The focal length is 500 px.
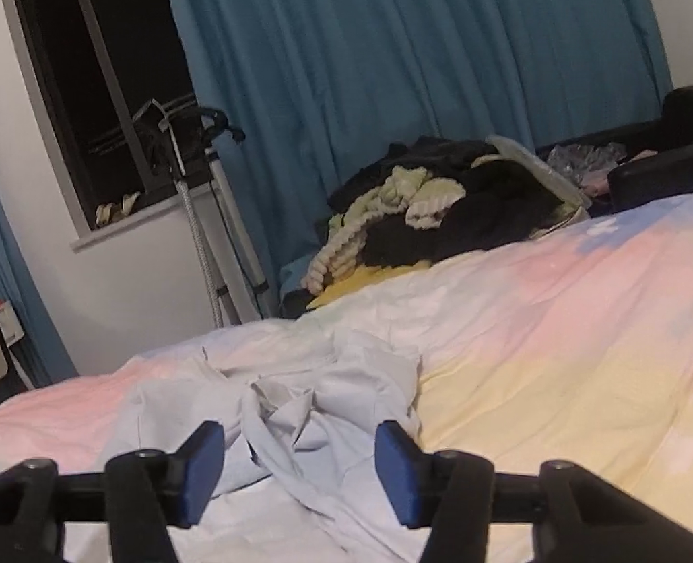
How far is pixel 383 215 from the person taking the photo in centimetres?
141.0

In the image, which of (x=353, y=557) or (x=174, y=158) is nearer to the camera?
(x=353, y=557)

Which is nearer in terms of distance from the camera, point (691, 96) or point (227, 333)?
point (227, 333)

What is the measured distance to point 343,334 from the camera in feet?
1.841

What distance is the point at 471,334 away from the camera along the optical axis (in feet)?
1.720

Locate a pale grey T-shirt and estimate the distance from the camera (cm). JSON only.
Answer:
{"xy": [311, 410], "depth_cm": 45.0}

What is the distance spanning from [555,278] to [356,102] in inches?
47.56

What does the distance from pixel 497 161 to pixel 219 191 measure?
77.0cm

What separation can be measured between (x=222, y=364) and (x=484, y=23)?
56.59 inches

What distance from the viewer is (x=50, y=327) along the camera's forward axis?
183.1 cm

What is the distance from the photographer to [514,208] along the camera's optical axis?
3.892 ft

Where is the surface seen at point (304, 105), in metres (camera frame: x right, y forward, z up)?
(-0.131, 1.584, 0.582)

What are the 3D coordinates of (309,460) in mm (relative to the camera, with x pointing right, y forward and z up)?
(-29, 396, -147)

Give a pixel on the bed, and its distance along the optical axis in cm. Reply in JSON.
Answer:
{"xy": [614, 363], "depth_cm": 37.7}

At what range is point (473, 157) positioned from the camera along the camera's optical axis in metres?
1.360

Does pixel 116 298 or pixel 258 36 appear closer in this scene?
pixel 258 36

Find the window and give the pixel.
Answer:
[95, 53]

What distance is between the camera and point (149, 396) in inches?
19.58

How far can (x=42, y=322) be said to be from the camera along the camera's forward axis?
1799mm

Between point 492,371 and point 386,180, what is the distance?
1.112m
